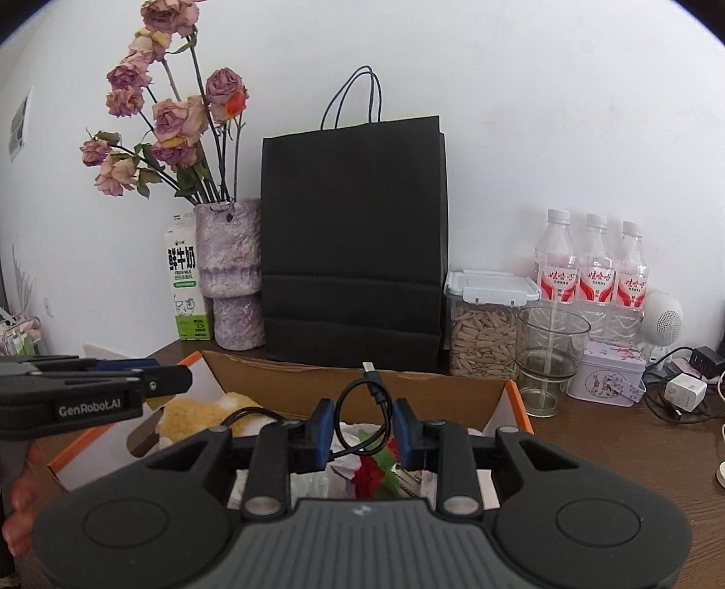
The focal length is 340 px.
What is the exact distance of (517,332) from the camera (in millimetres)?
362

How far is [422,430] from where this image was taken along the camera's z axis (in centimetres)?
10.3

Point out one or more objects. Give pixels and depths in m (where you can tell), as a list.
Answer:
- box (317, 390)
- tin (605, 378): 0.336 m
- glass (548, 358)
- seed jar (483, 335): 0.398 m
- coiled black USB cable (373, 378)

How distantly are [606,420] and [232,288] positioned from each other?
0.541 metres

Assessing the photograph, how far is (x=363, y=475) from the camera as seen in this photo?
7.31 inches

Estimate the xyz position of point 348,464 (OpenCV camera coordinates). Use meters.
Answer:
(-0.009, 0.083, 0.192)

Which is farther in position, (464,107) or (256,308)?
(256,308)

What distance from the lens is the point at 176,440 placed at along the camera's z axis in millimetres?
221

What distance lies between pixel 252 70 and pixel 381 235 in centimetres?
43.8

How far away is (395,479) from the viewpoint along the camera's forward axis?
18.1 cm

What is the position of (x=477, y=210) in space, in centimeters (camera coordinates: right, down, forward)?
(16.7, -17.2, 45.4)

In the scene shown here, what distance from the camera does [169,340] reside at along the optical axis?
29.49 inches

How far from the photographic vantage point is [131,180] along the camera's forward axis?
398 mm

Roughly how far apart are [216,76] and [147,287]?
582 millimetres

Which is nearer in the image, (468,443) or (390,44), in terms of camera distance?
(468,443)

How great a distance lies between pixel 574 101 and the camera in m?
0.342

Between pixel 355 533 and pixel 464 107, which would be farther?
pixel 464 107

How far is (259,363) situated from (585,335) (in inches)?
13.31
